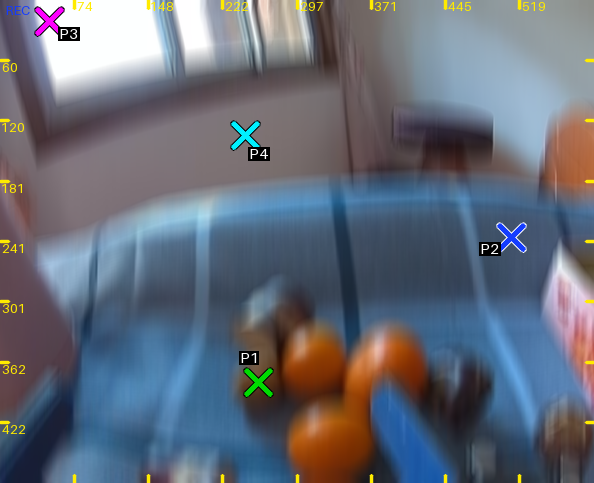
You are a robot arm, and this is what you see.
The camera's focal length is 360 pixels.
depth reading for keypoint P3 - 29 inches
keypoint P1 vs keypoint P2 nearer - keypoint P1
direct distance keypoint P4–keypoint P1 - 55 inches
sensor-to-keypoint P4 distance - 58 inches
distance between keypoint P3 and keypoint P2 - 47 inches
